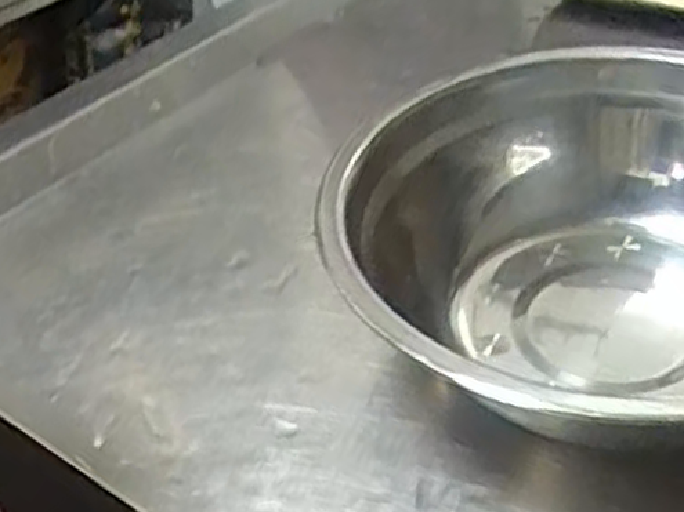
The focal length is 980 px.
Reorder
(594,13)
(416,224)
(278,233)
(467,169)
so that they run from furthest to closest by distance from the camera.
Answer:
(594,13), (278,233), (467,169), (416,224)

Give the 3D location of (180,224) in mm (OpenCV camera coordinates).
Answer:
(-73, -15, 449)

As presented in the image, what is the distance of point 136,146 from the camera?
50.5 cm

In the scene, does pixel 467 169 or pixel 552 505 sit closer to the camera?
pixel 552 505

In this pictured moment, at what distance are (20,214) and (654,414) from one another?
0.323 metres

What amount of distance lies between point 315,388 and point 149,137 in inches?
8.47

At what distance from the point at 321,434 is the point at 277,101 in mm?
258

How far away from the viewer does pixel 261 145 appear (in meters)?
0.505

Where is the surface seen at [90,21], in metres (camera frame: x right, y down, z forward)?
(-0.393, -0.368, 1.535)

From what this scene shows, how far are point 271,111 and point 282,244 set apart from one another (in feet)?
0.438

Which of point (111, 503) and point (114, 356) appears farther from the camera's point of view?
point (114, 356)

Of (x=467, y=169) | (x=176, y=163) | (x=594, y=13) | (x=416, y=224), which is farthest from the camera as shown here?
(x=594, y=13)

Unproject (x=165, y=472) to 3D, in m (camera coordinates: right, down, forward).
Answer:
(-0.057, 0.070, 0.328)

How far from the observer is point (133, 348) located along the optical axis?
1.235 feet

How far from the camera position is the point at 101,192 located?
477mm

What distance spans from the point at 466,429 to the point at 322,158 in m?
0.213

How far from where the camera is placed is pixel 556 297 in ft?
1.515

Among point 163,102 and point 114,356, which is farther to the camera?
point 163,102

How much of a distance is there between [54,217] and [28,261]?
0.036 metres

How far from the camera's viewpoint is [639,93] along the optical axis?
38.8cm

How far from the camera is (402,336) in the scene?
0.907ft

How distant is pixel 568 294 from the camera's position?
0.457m

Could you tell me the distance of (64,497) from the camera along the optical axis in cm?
35.8
